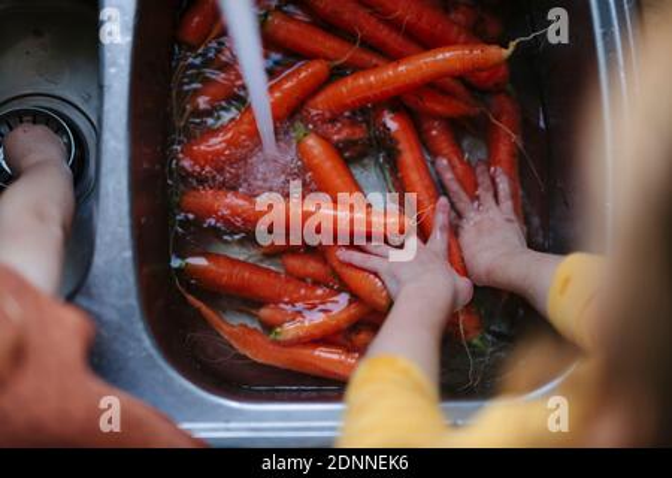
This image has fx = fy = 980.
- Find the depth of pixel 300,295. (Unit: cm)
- Approximately 77.5 cm.
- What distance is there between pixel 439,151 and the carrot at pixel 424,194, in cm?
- About 4.3 cm, straight-line.
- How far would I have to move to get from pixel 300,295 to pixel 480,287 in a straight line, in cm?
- Best guess: 14.1 cm.
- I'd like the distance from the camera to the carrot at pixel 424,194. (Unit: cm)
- Close to 78.1 cm.
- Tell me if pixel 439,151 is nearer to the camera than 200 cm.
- Yes.
